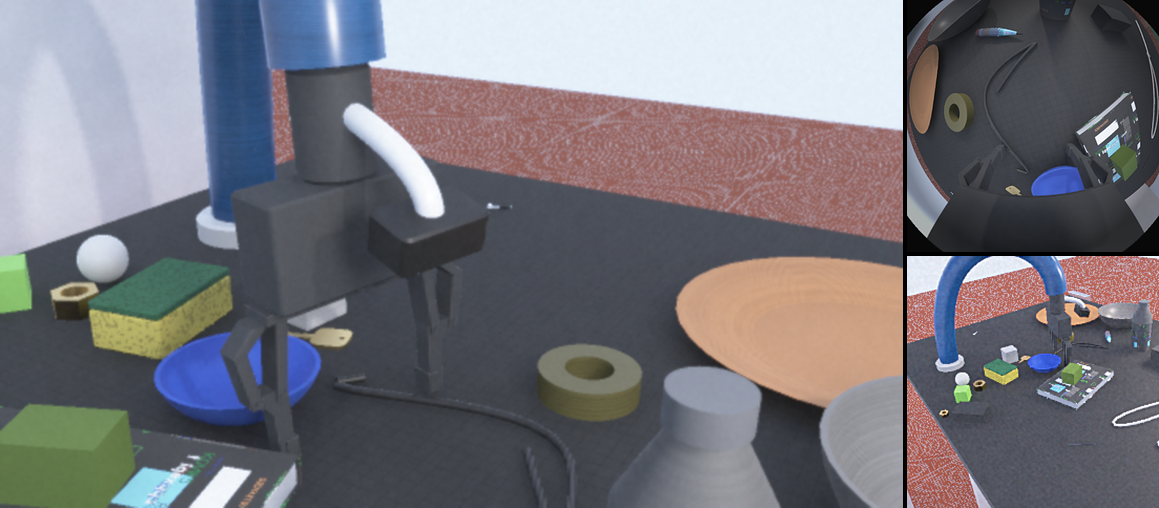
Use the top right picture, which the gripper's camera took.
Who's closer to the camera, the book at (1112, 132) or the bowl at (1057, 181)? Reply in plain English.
Out of the book at (1112, 132) and the bowl at (1057, 181), closest to the camera is the book.
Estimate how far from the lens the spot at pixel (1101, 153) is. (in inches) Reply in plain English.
Looking through the camera, the spot at pixel (1101, 153) is about 4.9 inches away.
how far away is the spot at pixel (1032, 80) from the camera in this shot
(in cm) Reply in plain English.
Along the camera's viewing axis, the spot at pixel (1032, 80) is 12.3 centimeters out.
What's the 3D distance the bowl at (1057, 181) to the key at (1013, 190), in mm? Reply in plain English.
Between the bowl at (1057, 181) and the key at (1013, 190), the distance is 96 millimeters.
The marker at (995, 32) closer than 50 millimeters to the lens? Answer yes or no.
No.
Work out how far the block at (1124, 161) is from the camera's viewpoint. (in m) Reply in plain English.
The block at (1124, 161) sits 0.093 meters from the camera.
